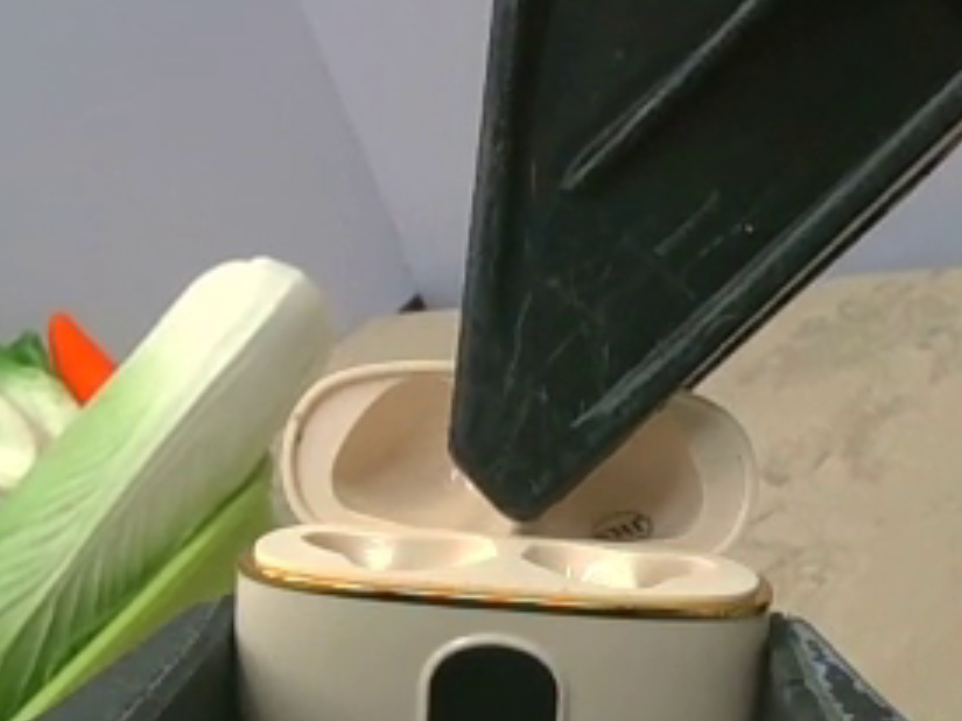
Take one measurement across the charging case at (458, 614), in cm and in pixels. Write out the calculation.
Physical span ≈ 5.0 cm
Edge pixels: (241, 587), (761, 653)
Span in the image = √((761 - 241)² + (653 - 587)²) = 524 px
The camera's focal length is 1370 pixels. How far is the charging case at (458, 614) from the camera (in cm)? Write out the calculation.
Depth = focal length · physical span / span in the image = 1370 · 5.0 / 524 = 13.1 cm
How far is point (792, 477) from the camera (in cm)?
60.6
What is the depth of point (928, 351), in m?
0.664
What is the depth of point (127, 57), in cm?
84.4
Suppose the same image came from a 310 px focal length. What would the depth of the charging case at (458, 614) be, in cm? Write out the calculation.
Depth = focal length · physical span / span in the image = 310 · 5.0 / 524 = 3.0 cm
